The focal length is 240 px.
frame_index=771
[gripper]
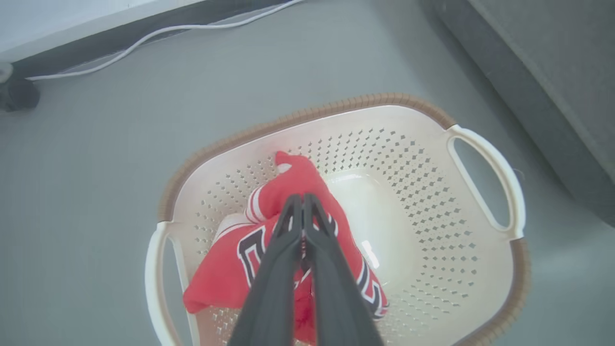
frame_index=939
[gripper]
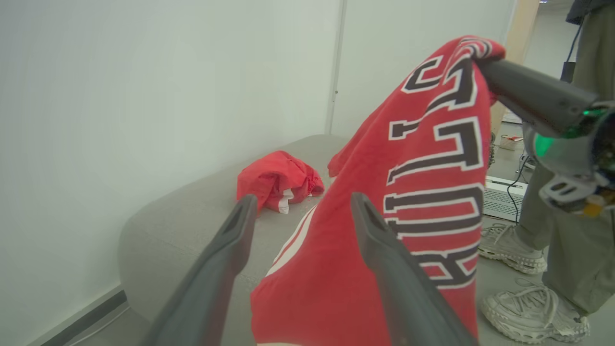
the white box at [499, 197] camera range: 115 cm
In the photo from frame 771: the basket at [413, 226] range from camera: 29 cm
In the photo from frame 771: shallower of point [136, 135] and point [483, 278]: point [483, 278]
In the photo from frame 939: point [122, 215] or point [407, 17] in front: point [122, 215]
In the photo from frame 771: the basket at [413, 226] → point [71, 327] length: 48 cm
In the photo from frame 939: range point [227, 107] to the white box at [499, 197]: 133 cm
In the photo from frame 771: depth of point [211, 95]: 40 cm
